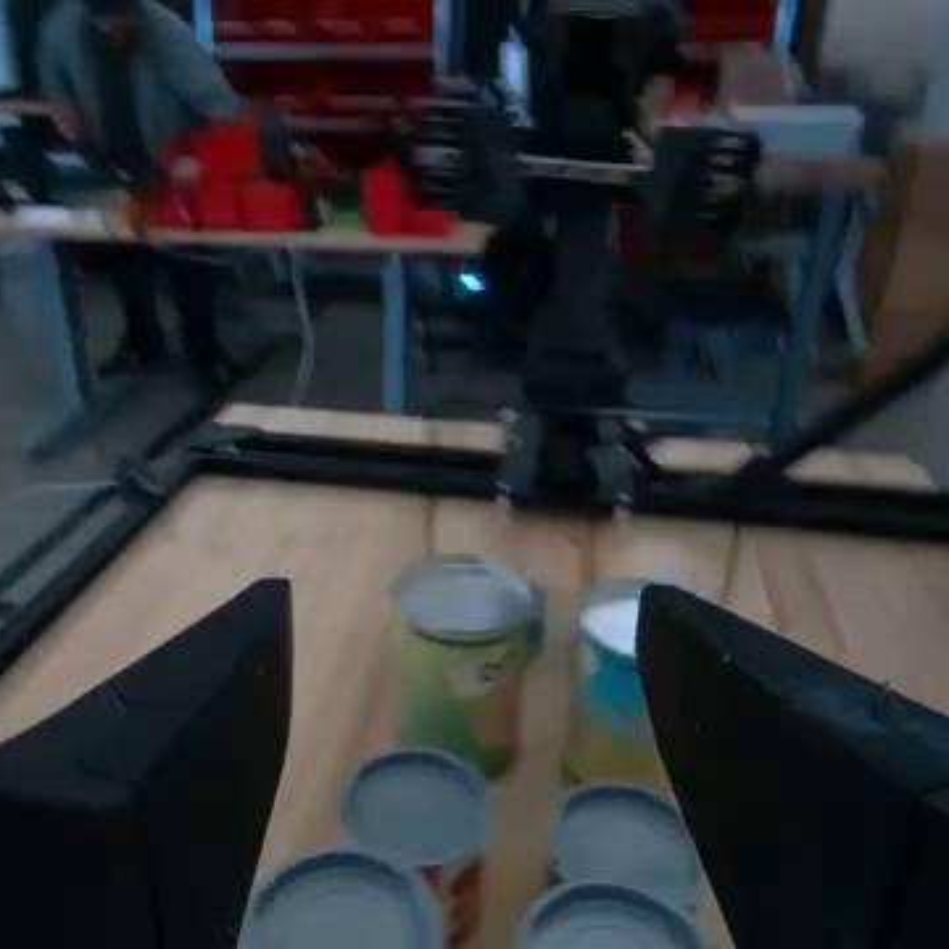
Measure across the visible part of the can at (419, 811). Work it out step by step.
True span ~ 6.7 cm
Opposite edges: (373, 761), (484, 881)
Span in pixels = sqrt((484 - 373)**2 + (881 - 761)**2) = 163 px
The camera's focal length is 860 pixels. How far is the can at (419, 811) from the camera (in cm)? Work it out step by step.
Distance = focal length * true span / span in pixels = 860 * 6.7 / 163 = 35.3 cm
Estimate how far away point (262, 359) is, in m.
3.895
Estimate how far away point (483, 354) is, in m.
3.645
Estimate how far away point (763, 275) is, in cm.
271.4
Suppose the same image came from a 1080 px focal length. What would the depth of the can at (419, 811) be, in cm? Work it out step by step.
Distance = focal length * true span / span in pixels = 1080 * 6.7 / 163 = 44.4 cm
